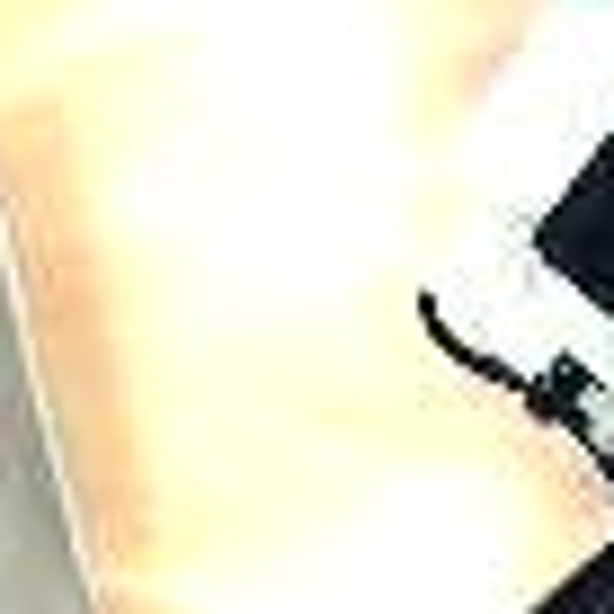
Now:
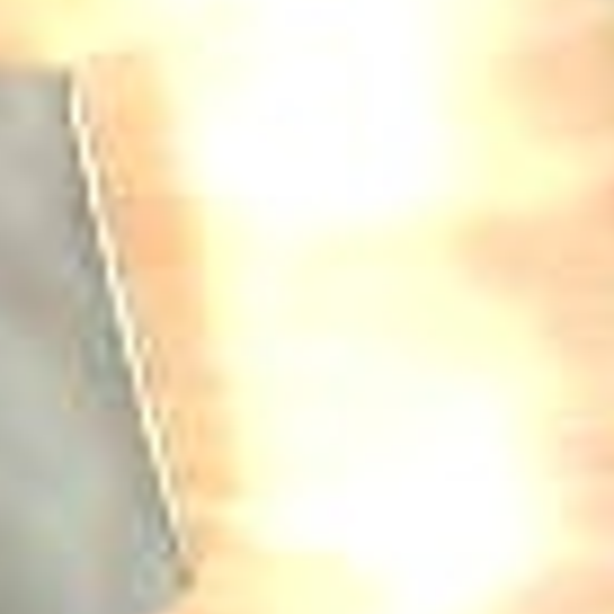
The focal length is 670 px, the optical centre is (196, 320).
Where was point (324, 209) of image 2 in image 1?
[232, 256]
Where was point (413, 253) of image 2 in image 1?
[324, 299]
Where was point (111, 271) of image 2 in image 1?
[22, 331]
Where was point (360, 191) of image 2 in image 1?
[267, 235]
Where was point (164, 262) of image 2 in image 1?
[78, 319]
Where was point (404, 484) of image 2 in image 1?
[329, 548]
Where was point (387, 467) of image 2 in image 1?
[309, 530]
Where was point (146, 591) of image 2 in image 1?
out of view
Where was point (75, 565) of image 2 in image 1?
out of view
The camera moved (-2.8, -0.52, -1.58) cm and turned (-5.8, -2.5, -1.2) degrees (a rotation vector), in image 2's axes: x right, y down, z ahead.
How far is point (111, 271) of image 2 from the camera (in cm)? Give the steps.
In image 1: (22, 331)
Lens distortion: small
With the camera's turn undone = (22, 331) rotated by (5.8, 2.5, 1.2) degrees = (53, 260)
Shift in x = 53 - 111 = -58 px
Pixels from centre = 53 - 196 = -143 px
Depth = (focal length * move right - pixels from centre * move ahead) / shift = (670 * (-2.8) - (-143) * (-1.58)) / (-58) = (-1876 - 225.94) / (-58) = -2101.94 / (-58) = 36.2 cm
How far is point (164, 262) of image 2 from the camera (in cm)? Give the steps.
In image 1: (78, 319)
Lens distortion: small
With the camera's turn undone = (78, 319) rotated by (5.8, 2.5, 1.2) degrees = (108, 249)
Shift in x = 108 - 164 = -56 px
Pixels from centre = 108 - 196 = -88 px
Depth = (focal length * move right - pixels from centre * move ahead) / shift = (670 * (-2.8) - (-88) * (-1.58)) / (-56) = (-1876 - 139.04) / (-56) = -2015.04 / (-56) = 36.0 cm
